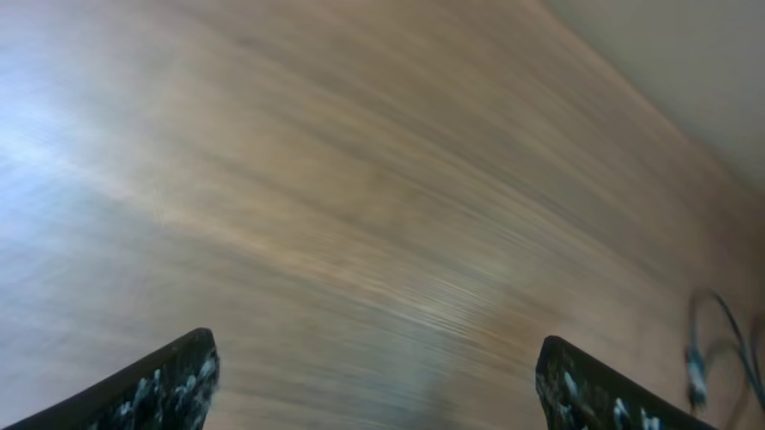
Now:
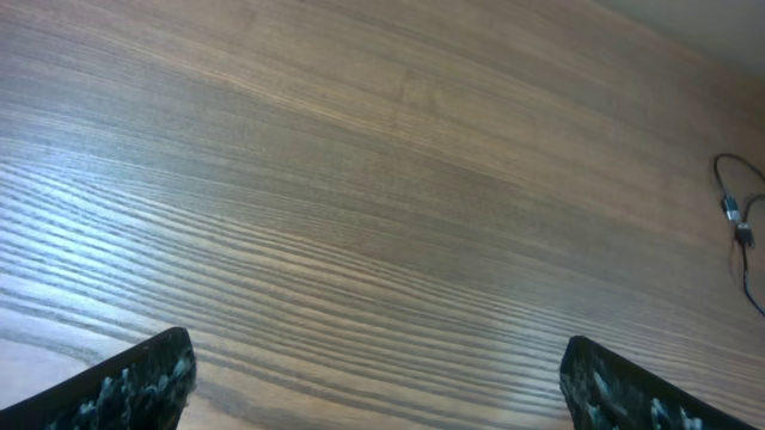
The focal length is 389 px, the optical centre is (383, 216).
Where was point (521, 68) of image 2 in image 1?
[522, 174]
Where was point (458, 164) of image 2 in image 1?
[413, 317]
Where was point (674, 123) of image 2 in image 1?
[667, 252]
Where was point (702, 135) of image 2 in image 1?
[689, 267]
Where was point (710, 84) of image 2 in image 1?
[712, 200]
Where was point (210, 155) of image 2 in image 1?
[44, 316]
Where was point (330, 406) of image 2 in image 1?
out of view
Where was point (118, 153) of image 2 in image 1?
out of view
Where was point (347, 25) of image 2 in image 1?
[306, 94]
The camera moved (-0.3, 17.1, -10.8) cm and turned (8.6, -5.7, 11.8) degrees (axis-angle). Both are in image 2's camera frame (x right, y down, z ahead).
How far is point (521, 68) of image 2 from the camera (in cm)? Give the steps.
Same point in image 1: (522, 174)
Lens distortion: small
Without the rotation = (522, 174) rotated by (-8.6, 5.7, -11.8) degrees = (559, 199)
Disparity in y = 199 - 68 = 131 px
Pixels from centre = 199 - 216 = -17 px
Depth = (focal length * move down - pixels from centre * move ahead) / disparity = (389 * 17.1 - (-17) * (-10.8)) / 131 = (6651.9 - 183.6) / 131 = 6468.3 / 131 = 49.4 cm
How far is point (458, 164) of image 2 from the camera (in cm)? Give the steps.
Same point in image 1: (413, 317)
Lens distortion: small
Without the rotation = (413, 317) rotated by (-8.6, 5.7, -11.8) degrees = (483, 371)
Disparity in y = 371 - 164 = 207 px
Pixels from centre = 371 - 216 = 155 px
Depth = (focal length * move down - pixels from centre * move ahead) / disparity = (389 * 17.1 - 155 * (-10.8)) / 207 = (6651.9 - (-1674)) / 207 = 8325.9 / 207 = 40.2 cm
